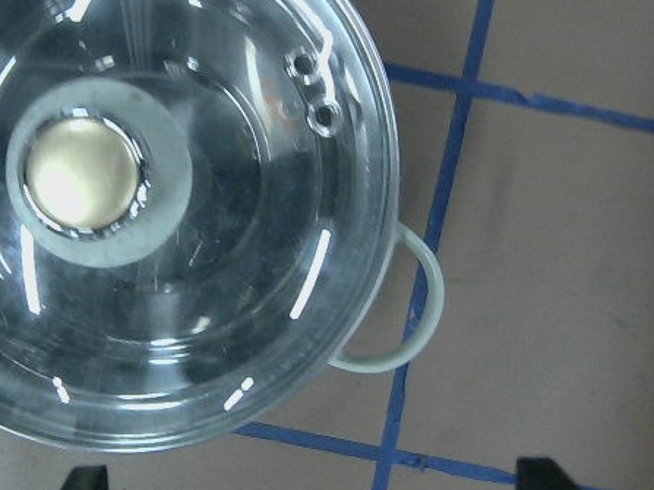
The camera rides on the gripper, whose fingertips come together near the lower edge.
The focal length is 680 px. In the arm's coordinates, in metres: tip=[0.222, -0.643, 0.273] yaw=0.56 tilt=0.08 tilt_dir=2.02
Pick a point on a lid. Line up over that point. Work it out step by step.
Lid: pixel (113, 147)
Spot straight below the gripper: (283, 355)
Offset right in the picture ≈ -0.059 m
Offset up in the picture ≈ 0.088 m
Picture right, in the arm's axes = (cos(yaw), sin(yaw)) = (cos(0.56), sin(0.56)) = (0.847, 0.531)
Picture up, in the arm's axes = (-sin(yaw), cos(yaw)) = (-0.531, 0.847)
Move = offset right × picture right + offset up × picture up = -0.059 × (0.847, 0.531) + 0.088 × (-0.531, 0.847) = (-0.097, 0.043) m
Target = tip + move = (0.222, -0.643) + (-0.097, 0.043) = (0.125, -0.600) m
Distance to move = √((-0.097)² + 0.043²) = 0.106 m
Lined up before the move (within 0.02 m)? 0.106 ≥ 0.02, so no
